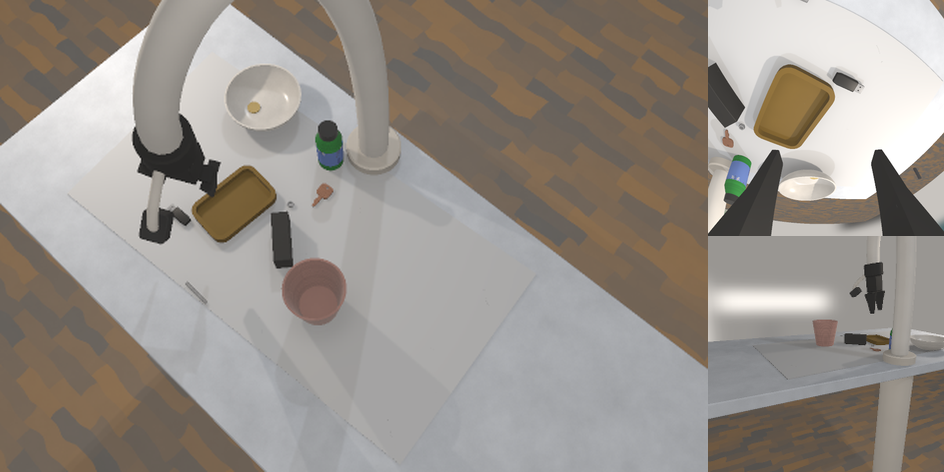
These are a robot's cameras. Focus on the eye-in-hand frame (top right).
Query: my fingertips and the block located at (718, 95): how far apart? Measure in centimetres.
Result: Distance is 14.6 cm.
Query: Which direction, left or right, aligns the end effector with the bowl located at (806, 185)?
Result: Pretty sure it's left.
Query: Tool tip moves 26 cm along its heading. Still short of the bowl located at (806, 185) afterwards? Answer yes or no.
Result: No
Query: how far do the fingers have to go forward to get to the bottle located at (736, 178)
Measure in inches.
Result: Approximately 1.9 in.
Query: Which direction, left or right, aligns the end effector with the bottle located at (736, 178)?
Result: For the bottle located at (736, 178), it's left.
